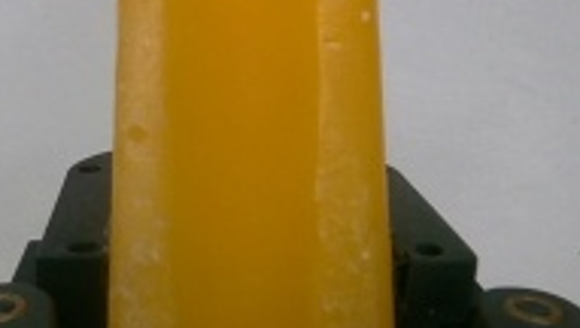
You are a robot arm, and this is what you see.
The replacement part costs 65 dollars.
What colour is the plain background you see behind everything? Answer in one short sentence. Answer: The background is light grey.
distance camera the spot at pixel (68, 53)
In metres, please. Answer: 0.218 m.
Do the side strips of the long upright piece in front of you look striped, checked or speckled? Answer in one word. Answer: Speckled
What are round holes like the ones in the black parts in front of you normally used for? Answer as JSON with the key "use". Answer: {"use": "holding screws or other fasteners"}
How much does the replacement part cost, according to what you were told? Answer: 65 dollars
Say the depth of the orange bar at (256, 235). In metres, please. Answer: 0.073 m.
